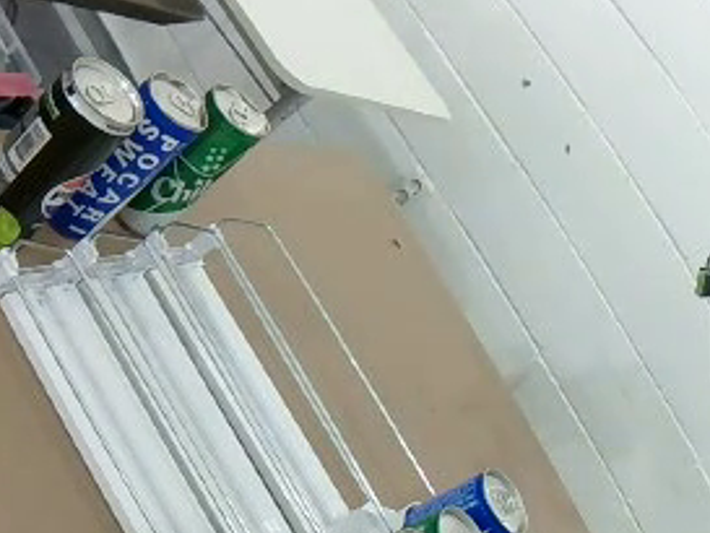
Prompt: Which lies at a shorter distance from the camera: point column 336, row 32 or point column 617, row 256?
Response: Point column 336, row 32.

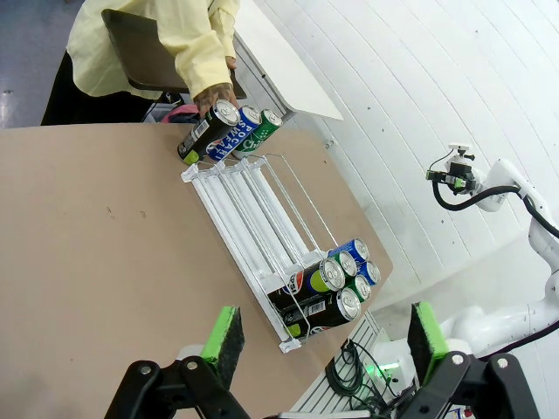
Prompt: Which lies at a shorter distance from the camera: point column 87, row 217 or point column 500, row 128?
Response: Point column 87, row 217.

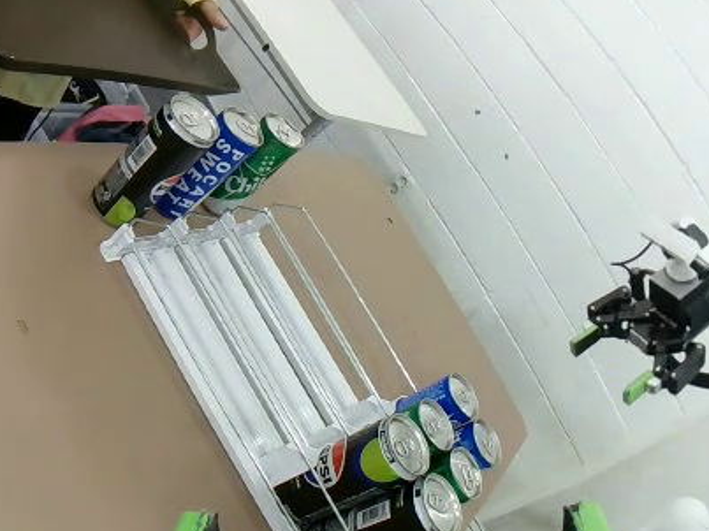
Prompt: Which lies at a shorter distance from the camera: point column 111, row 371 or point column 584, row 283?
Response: Point column 111, row 371.

